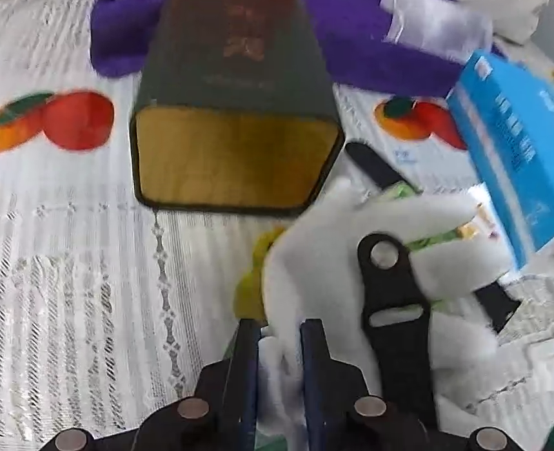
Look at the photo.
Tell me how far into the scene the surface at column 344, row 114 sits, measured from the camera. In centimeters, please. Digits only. 24.3
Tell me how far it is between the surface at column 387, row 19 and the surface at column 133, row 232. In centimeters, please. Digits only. 32.7
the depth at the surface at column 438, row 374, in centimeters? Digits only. 14.6
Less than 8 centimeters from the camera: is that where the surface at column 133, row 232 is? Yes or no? No.
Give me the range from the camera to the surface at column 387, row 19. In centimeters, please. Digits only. 34.8
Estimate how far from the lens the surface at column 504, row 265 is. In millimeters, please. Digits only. 153
